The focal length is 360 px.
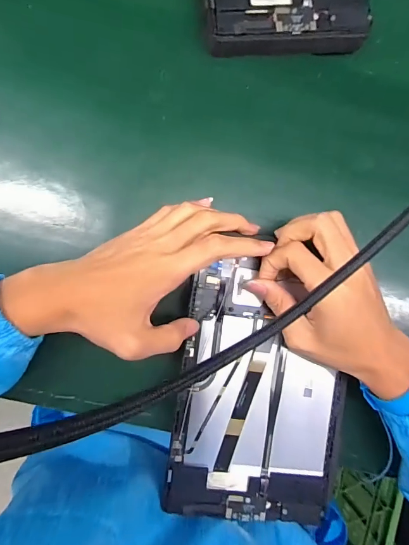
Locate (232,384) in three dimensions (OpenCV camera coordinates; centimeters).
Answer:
(2.6, 10.2, 32.9)

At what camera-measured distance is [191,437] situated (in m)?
0.325

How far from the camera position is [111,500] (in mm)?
299

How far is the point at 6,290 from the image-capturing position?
0.930ft

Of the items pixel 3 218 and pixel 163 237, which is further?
pixel 3 218

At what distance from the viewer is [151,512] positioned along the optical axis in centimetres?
30.9

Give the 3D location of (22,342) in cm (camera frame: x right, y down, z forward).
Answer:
(-14.0, 5.4, 27.9)

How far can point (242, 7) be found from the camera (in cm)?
32.5

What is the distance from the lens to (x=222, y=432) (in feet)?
1.075

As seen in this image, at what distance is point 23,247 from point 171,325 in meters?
0.159

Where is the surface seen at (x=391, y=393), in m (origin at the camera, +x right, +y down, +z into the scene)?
(0.154, 0.100, 0.298)

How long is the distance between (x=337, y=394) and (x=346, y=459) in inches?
3.28

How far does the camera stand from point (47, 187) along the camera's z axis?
0.343m

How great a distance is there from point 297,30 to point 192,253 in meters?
0.230

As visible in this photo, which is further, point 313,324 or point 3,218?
point 3,218

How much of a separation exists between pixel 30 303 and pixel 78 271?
1.70 inches

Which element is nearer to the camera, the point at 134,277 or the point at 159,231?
the point at 134,277

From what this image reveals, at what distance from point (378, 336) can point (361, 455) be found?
0.493ft

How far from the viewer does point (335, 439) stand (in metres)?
0.338

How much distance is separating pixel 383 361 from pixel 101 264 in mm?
243

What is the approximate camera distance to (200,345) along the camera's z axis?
1.064 feet
